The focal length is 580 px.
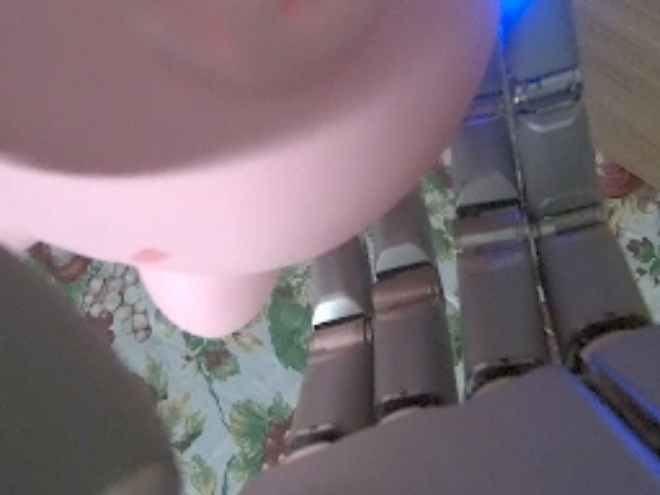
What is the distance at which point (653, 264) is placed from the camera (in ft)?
1.59

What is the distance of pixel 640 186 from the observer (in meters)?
0.51

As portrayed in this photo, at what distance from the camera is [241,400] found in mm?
543

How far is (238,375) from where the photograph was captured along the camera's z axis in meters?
0.55

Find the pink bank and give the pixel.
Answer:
(179, 9)

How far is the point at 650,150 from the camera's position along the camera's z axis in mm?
460

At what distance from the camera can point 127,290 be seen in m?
0.61

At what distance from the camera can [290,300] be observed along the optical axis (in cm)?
55.8
